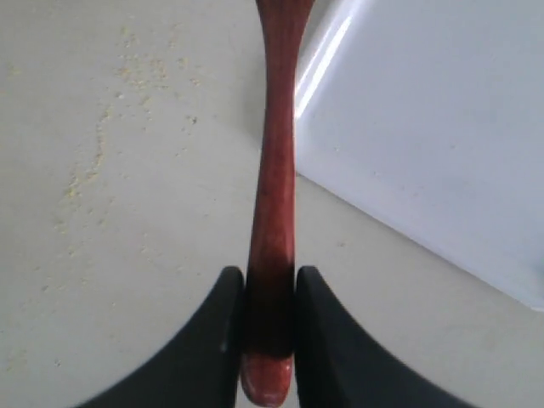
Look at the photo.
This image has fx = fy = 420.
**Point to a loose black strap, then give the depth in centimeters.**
Not in view.

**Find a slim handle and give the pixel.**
x=275, y=170

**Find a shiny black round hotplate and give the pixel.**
Not in view.

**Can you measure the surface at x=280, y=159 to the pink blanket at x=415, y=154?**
Not in view.

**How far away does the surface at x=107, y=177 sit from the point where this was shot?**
29.1 centimeters.

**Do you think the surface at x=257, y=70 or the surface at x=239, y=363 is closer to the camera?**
The surface at x=239, y=363.

